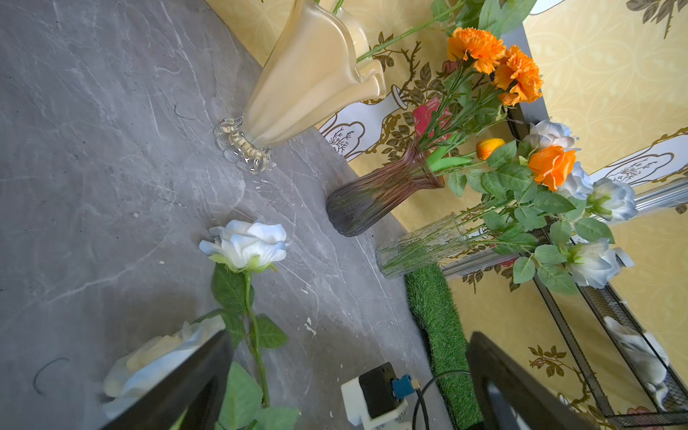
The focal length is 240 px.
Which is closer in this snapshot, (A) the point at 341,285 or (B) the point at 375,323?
(A) the point at 341,285

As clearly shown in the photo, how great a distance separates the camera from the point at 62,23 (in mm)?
256

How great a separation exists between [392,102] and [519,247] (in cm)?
41.1

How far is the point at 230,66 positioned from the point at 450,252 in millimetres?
547

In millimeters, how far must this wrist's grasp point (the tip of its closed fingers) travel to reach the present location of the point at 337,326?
313

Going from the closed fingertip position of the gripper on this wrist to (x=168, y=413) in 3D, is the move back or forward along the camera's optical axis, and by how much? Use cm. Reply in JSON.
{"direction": "back", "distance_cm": 3.0}

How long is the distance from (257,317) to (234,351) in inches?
1.59

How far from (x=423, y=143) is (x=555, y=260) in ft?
1.043

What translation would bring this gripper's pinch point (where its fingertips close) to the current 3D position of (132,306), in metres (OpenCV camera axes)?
(-0.183, 0.028, 0.111)

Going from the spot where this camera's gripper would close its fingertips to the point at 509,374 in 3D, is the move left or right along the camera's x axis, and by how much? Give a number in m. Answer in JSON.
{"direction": "right", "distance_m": 0.048}

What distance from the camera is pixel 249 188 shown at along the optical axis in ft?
1.186

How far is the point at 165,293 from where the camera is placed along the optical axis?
227 millimetres

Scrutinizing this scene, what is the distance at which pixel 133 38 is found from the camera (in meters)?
0.315

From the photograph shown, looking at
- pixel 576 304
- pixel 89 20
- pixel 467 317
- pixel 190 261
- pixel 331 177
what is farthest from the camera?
pixel 467 317

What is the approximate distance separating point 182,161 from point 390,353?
0.455 metres

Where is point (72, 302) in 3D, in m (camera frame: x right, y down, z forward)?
(-0.206, 0.066, 0.181)

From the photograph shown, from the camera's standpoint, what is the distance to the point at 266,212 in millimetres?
368

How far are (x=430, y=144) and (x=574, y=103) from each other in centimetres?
45.2

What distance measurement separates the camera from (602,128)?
601 millimetres

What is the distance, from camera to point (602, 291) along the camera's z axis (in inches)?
23.84

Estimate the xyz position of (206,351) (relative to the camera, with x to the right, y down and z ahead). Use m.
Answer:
(-0.047, 0.045, 0.081)

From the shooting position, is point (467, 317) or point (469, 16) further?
point (467, 317)

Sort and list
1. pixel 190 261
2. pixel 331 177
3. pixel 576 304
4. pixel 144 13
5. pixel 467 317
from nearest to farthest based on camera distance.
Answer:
pixel 190 261 → pixel 144 13 → pixel 331 177 → pixel 576 304 → pixel 467 317

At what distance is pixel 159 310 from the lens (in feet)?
0.718

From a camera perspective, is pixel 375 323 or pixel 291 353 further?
pixel 375 323

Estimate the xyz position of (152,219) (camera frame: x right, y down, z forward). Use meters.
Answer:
(-0.197, 0.011, 0.245)

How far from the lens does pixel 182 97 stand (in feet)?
1.100
